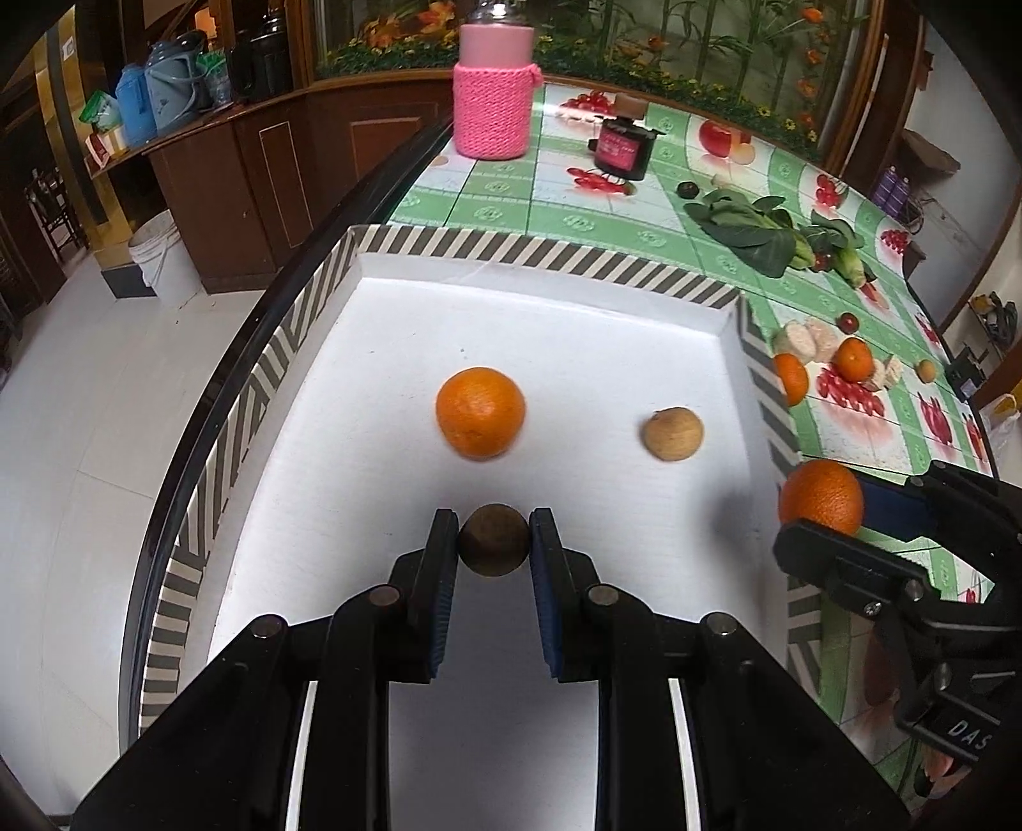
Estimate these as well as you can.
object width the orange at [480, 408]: 33 millimetres
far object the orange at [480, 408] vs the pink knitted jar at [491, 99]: the pink knitted jar
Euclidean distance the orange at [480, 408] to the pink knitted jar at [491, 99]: 312 millimetres
